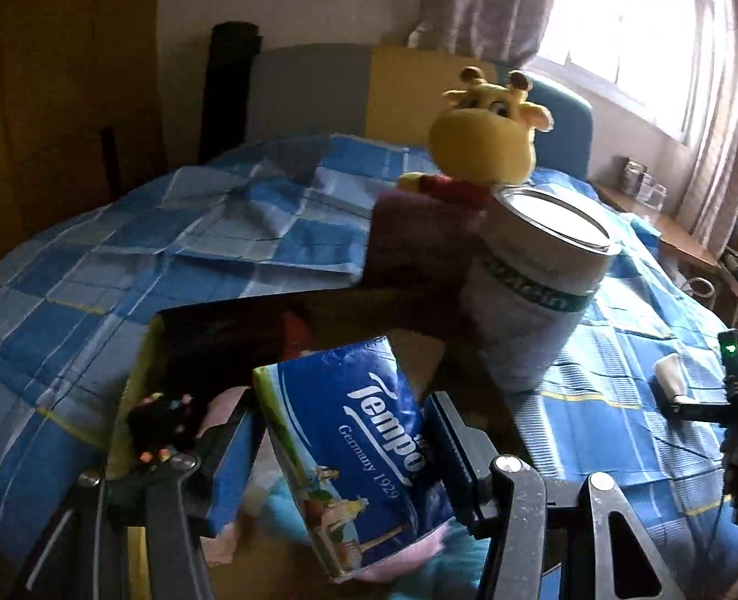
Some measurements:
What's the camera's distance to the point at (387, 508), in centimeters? 8.6
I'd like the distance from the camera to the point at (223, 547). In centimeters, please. 14.9
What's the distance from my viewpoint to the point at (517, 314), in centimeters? 26.0
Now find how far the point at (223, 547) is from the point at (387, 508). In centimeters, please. 14.3
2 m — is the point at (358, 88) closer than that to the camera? yes
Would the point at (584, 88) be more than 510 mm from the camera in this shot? yes
